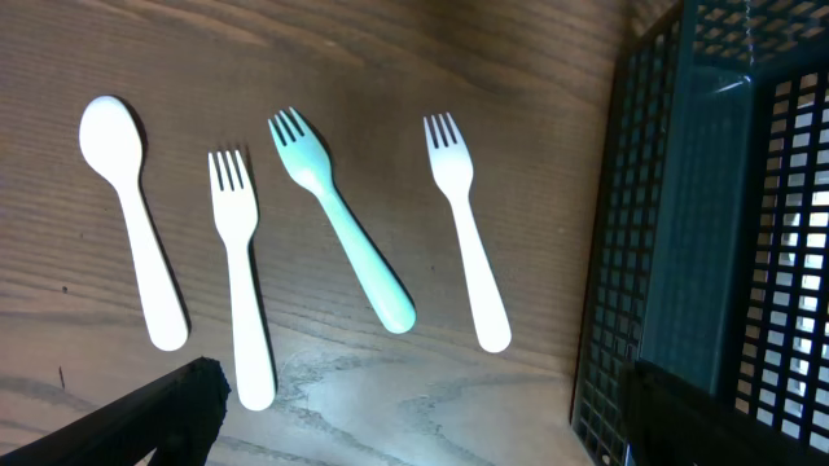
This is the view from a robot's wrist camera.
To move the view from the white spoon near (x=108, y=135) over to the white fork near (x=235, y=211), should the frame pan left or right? Right
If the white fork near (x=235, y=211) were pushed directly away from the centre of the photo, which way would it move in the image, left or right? Left
